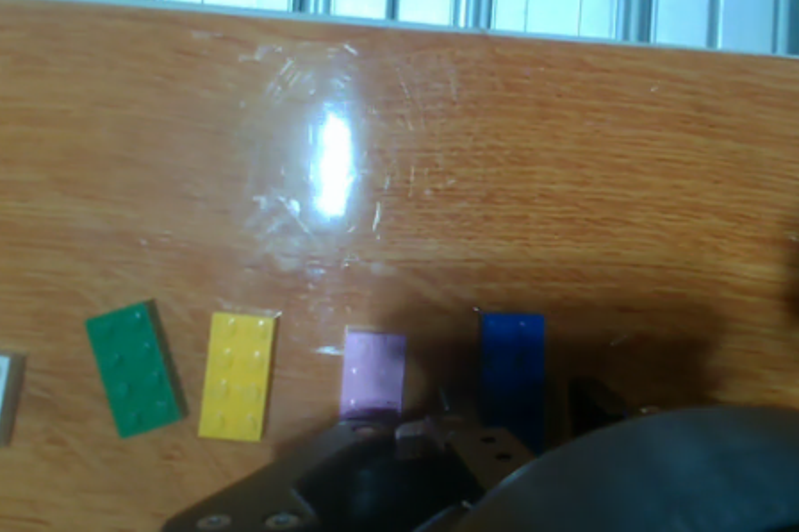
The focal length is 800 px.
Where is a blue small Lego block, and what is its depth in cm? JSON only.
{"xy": [512, 361], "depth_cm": 21.3}
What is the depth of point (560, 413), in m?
0.22
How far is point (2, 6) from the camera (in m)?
0.22
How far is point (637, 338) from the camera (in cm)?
22.2
